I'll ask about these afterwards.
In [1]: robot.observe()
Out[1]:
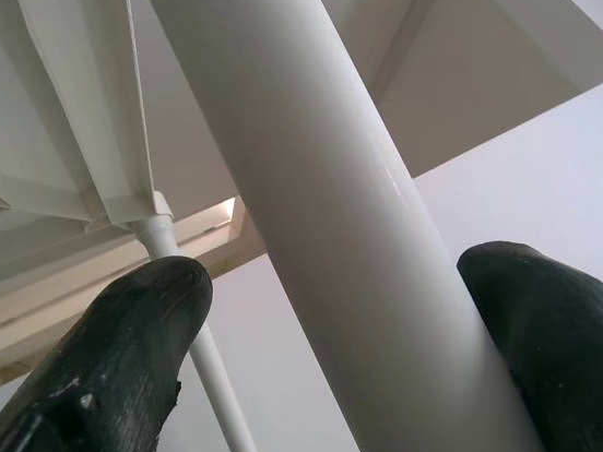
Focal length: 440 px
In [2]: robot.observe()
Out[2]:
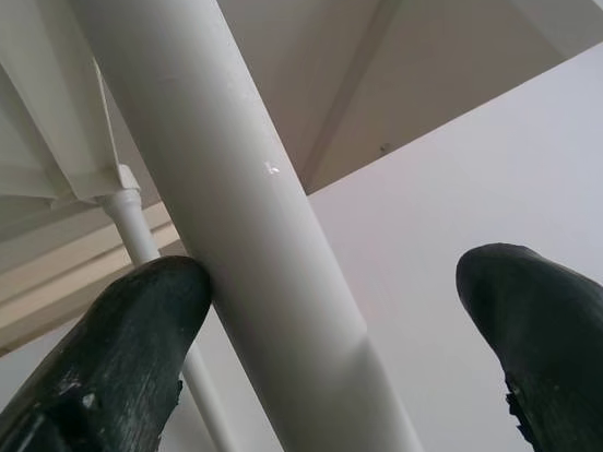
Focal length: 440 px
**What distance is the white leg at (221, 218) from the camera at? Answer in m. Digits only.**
0.090

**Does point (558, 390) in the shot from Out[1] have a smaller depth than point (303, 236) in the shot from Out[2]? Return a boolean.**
True

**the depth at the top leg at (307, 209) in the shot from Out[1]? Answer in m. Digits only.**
0.072

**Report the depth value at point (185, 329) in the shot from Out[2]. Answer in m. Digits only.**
0.083

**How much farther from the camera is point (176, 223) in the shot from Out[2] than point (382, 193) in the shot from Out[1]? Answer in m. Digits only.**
0.025

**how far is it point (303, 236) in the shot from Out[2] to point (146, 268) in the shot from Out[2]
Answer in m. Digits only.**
0.032

